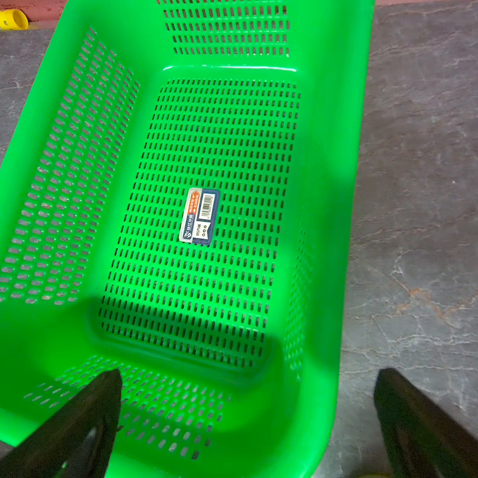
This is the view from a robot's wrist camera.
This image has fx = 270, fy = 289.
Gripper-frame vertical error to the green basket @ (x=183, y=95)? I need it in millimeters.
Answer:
Move 84 mm up.
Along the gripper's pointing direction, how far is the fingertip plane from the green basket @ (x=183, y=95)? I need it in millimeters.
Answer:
About 287 mm, forward only.
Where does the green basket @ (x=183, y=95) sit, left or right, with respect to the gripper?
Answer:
Going by the photo, left.
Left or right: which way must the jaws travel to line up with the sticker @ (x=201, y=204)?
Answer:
Left, as far as I can tell.
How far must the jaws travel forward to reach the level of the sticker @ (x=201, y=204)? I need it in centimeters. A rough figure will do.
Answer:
About 20 cm.
